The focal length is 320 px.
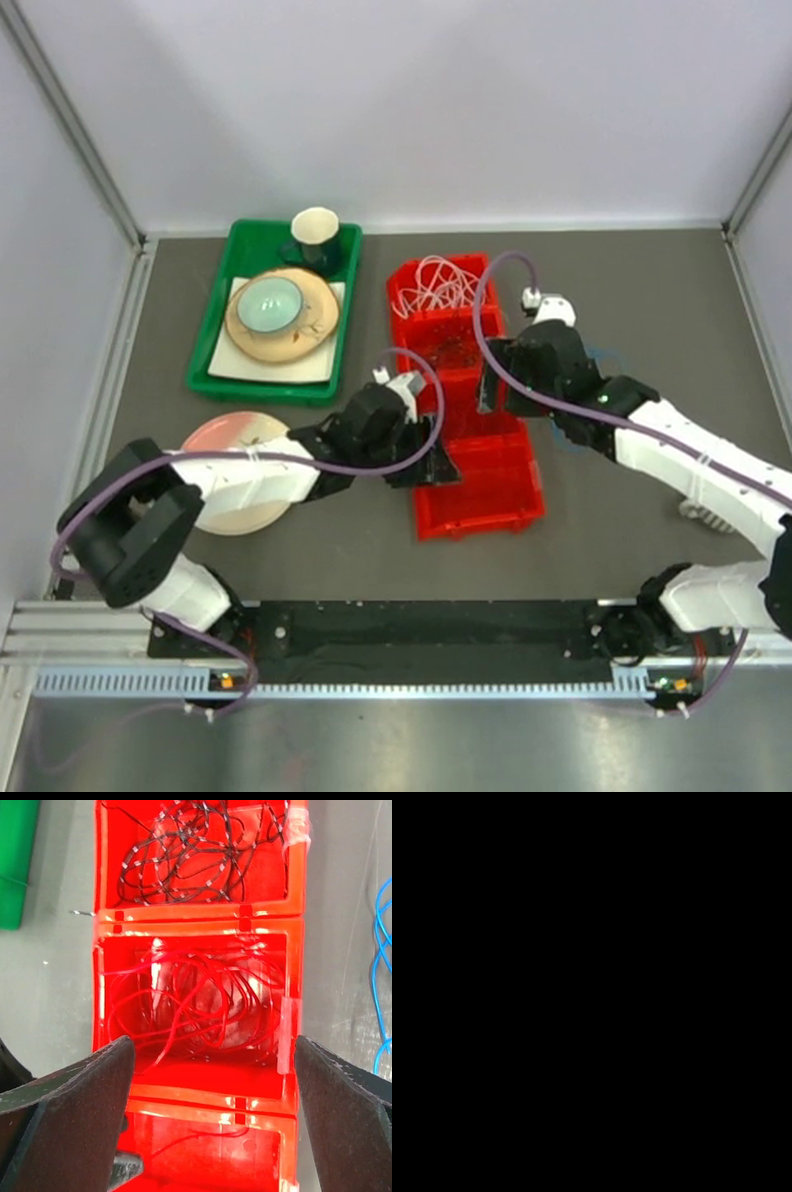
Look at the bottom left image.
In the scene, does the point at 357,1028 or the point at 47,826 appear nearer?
the point at 357,1028

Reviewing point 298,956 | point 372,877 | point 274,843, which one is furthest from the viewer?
point 274,843

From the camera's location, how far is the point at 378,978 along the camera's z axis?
23.9cm

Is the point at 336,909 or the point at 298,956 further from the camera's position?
the point at 336,909

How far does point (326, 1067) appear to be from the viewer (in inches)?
4.03

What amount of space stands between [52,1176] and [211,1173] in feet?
0.805

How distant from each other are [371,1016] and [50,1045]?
0.310 metres

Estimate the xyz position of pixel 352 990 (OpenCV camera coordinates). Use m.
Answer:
(0.125, -0.004, 0.246)

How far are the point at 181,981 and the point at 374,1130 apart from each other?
0.757ft

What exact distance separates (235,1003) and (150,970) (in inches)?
3.34

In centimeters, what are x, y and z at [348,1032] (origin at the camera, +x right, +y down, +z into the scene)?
(12.3, 3.0, 24.8)

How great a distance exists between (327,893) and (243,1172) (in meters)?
0.249

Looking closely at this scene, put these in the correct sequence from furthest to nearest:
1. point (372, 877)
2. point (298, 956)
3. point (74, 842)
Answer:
point (74, 842) > point (372, 877) > point (298, 956)

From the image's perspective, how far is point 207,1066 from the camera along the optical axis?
10.56 inches

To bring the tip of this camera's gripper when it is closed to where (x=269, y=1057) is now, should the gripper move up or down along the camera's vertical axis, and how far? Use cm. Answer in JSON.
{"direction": "down", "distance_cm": 3.1}

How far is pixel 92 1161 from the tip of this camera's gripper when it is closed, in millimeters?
69

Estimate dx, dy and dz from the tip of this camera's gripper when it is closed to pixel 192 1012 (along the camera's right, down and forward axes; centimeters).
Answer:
(-1.1, -0.6, 14.0)

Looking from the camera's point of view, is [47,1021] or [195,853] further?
[47,1021]

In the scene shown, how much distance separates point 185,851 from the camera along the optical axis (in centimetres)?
28.5

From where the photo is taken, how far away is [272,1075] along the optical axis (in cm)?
23.5

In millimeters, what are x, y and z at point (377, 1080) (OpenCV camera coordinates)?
(53, 25, 89)

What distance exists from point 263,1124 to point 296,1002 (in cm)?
7.8

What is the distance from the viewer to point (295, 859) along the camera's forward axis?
0.184 metres

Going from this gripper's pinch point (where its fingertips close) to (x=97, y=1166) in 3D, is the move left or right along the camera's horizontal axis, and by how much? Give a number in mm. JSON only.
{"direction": "left", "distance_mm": 40}

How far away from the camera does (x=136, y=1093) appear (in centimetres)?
22.3

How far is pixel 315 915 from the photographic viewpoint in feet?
0.834

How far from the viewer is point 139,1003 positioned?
299mm
